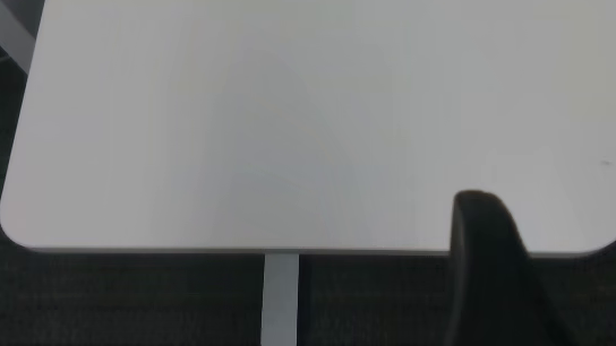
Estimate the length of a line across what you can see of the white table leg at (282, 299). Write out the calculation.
Physical span ≈ 5.9 cm
Edge pixels: (263, 299), (297, 300)
Apparent span = √((297 − 263)² + (300 − 299)²) = 34 px
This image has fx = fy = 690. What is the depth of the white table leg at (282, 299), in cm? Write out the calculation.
Distance = focal length × physical span ÷ apparent span = 690 × 5.9 ÷ 34 = 119.7 cm
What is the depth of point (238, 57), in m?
0.529
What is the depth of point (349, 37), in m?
0.533
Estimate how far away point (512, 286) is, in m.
0.092
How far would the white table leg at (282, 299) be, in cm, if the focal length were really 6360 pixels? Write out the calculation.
Distance = focal length × physical span ÷ apparent span = 6360 × 5.9 ÷ 34 = 1103.6 cm
